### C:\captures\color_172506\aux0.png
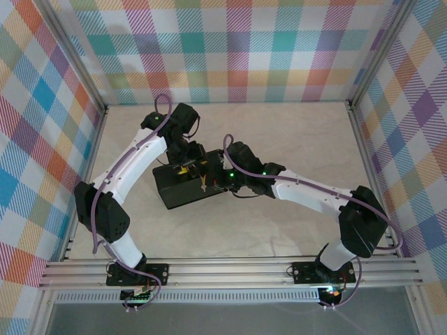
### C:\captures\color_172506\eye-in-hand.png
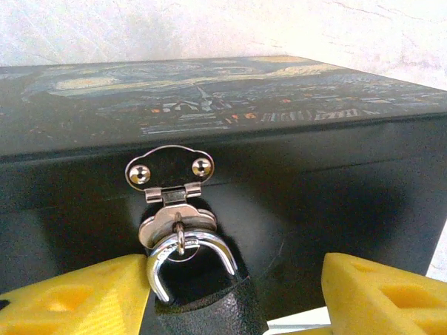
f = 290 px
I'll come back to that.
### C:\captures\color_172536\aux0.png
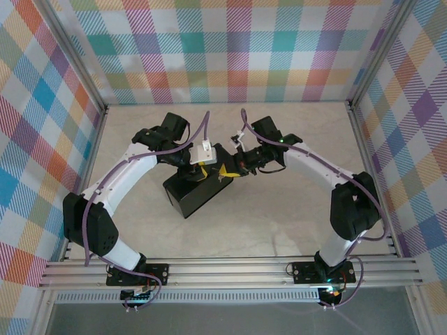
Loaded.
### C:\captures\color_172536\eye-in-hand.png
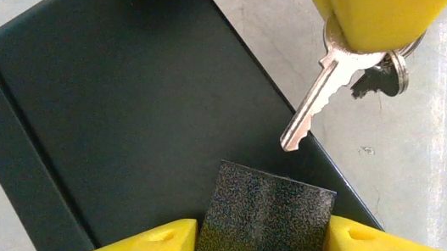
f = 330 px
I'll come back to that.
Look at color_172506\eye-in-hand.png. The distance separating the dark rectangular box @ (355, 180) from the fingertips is 2 inches.
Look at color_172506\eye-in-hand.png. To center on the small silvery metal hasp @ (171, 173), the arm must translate left.
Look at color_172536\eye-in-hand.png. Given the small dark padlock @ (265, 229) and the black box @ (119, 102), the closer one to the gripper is the small dark padlock.
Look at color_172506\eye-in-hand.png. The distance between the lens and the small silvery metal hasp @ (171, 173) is 3 inches.
